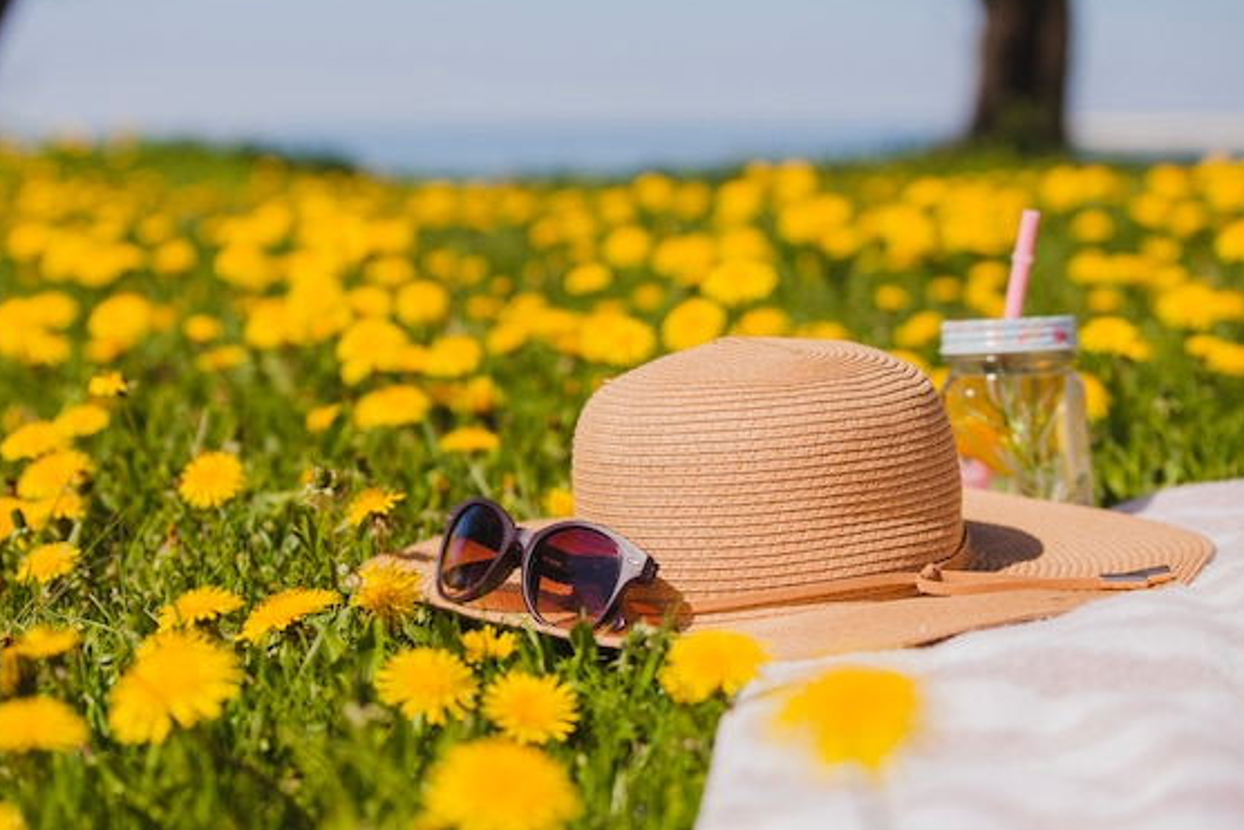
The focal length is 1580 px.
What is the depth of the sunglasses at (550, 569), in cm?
197.1
